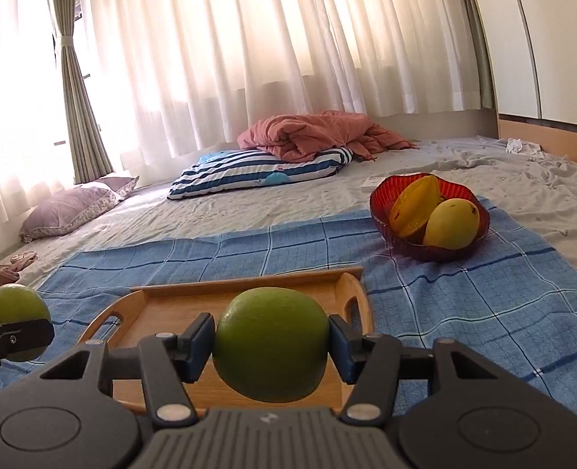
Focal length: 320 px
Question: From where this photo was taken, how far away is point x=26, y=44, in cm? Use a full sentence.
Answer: Point x=26, y=44 lies at roughly 119.5 cm from the camera.

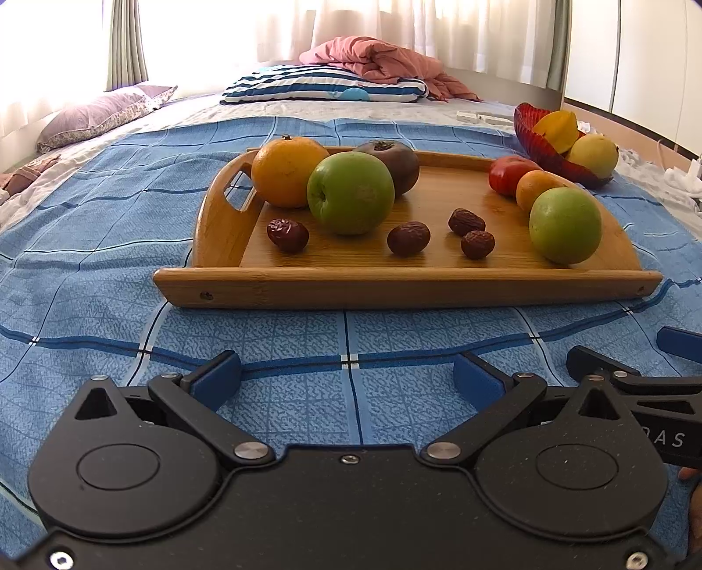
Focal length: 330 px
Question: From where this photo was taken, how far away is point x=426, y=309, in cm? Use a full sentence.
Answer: Point x=426, y=309 lies at roughly 18.5 cm from the camera.

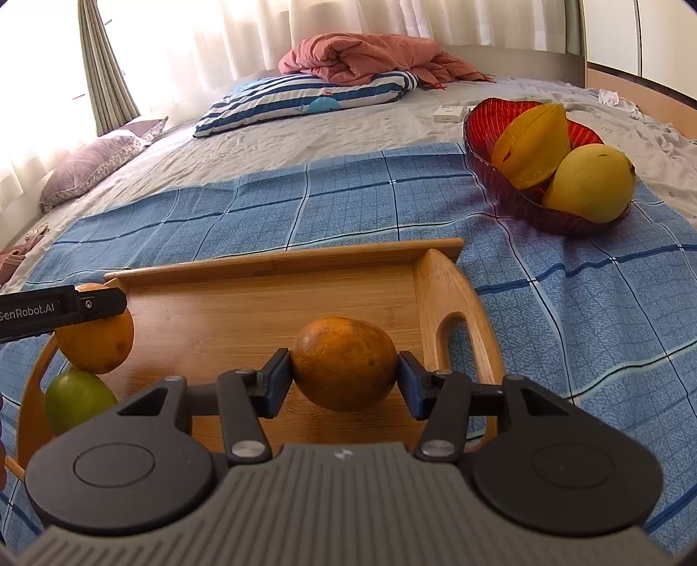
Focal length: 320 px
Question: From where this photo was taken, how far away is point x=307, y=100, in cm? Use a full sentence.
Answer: Point x=307, y=100 lies at roughly 82.4 cm from the camera.

